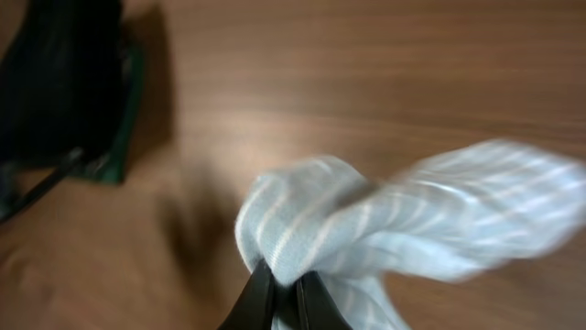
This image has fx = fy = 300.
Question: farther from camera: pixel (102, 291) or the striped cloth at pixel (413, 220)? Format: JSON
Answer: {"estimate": "pixel (102, 291)"}

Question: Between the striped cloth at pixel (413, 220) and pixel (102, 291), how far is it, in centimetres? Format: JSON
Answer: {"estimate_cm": 53.5}

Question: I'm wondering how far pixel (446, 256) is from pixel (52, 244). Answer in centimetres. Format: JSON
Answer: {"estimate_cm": 71.9}

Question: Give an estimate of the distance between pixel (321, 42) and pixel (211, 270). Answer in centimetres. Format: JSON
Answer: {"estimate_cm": 35.2}

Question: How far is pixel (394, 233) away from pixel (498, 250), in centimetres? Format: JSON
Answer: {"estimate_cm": 9.7}

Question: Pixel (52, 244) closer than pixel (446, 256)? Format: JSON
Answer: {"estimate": false}

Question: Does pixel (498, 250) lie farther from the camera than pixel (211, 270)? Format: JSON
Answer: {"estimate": false}

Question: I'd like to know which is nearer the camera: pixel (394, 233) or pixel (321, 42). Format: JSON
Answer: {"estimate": "pixel (394, 233)"}

